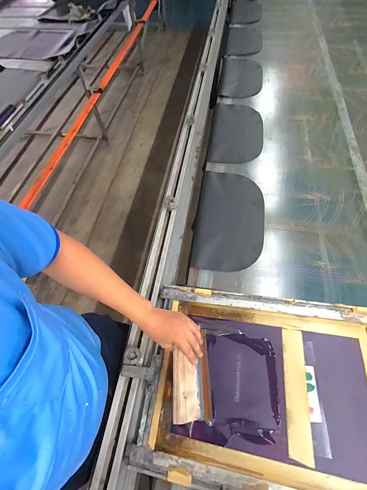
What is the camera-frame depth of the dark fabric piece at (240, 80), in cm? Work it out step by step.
Edges: (219, 77), (262, 77)
True size across the view ≈ 22.4 cm
Size in the image = 262 − 219 = 43 px
Focal length ≈ 230 px
Depth = focal length × true size / size in the image = 230 × 22.4 / 43 = 119.8 cm
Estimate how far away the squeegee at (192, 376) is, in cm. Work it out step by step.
Edges: (201, 329), (207, 422)
True size across the view ≈ 20.6 cm
Size in the image = √((207 − 201)² + (422 − 329)²) = 93 px
Depth = focal length × true size / size in the image = 230 × 20.6 / 93 = 50.9 cm
